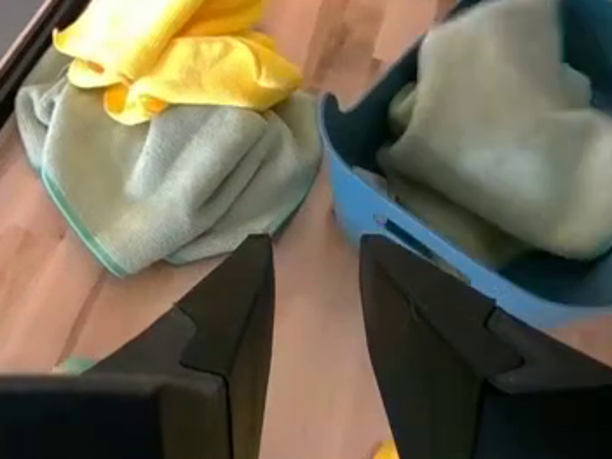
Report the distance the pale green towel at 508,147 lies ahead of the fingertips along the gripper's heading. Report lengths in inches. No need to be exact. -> 9 inches.
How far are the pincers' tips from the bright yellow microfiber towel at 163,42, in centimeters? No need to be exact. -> 29 centimeters.
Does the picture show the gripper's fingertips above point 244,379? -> Yes.
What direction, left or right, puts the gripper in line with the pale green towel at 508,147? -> Right.
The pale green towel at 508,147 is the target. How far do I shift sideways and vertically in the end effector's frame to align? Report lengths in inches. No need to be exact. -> Right by 5 inches and down by 2 inches.
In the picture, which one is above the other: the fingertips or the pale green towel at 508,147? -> The pale green towel at 508,147.
